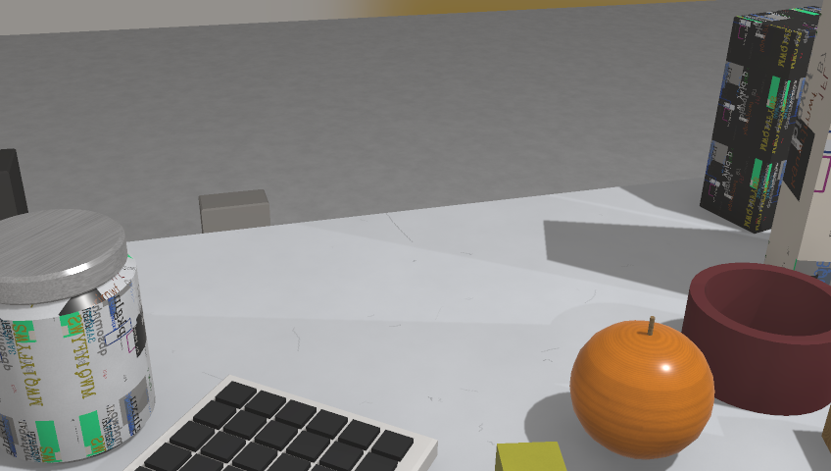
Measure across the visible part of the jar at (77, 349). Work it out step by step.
Real span ≈ 12.8 cm
Opposite edges: (77, 209), (77, 460)
Span in the image = 460 - 209 = 251 px
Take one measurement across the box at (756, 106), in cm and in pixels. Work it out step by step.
Real span ≈ 16.8 cm
Opposite edges: (730, 220), (778, 11)
Span in the image = √((778 - 730)² + (220 - 11)²) = 214 px
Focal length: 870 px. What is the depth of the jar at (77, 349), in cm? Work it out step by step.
Depth = focal length × real span / span in the image = 870 × 12.8 / 251 = 44.4 cm
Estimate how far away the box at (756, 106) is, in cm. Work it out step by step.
Depth = focal length × real span / span in the image = 870 × 16.8 / 214 = 68.3 cm
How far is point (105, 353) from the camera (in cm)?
42.4
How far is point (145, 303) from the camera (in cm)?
58.4
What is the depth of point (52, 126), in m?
3.175
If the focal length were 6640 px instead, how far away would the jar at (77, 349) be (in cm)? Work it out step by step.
Depth = focal length × real span / span in the image = 6640 × 12.8 / 251 = 338.6 cm
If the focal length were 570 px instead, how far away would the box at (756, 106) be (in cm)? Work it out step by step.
Depth = focal length × real span / span in the image = 570 × 16.8 / 214 = 44.7 cm
